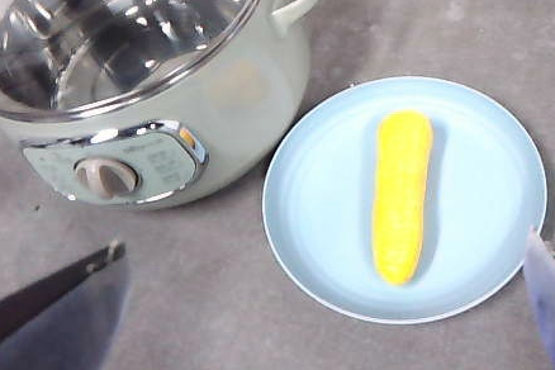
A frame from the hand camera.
If the fingertips moved straight toward the corn and could travel 20in, would they fall short of it? Return JSON.
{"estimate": false}
Pretend the robot grabs the plate seen at (487, 162) and brings it to the corn. Does the gripper carry it left or right in the frame? Return JSON.
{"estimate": "left"}
